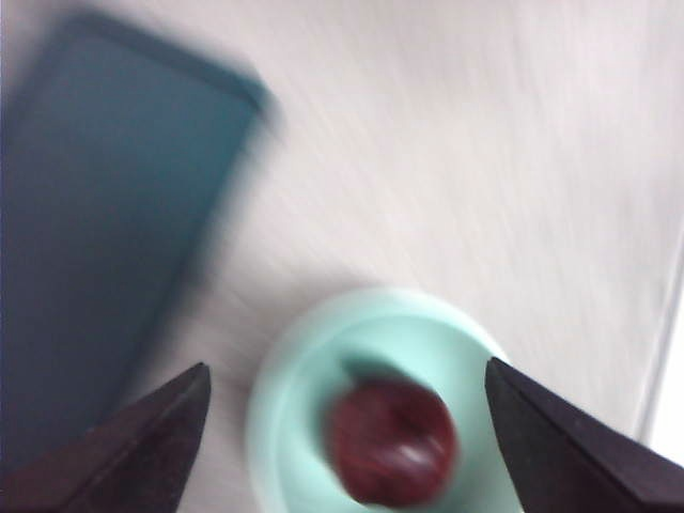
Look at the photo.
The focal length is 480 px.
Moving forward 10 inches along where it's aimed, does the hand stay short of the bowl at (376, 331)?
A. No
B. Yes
A
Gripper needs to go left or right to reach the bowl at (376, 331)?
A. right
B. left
A
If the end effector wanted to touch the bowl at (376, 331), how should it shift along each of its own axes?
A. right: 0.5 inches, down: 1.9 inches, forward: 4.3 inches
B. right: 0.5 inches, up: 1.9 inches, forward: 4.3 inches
A
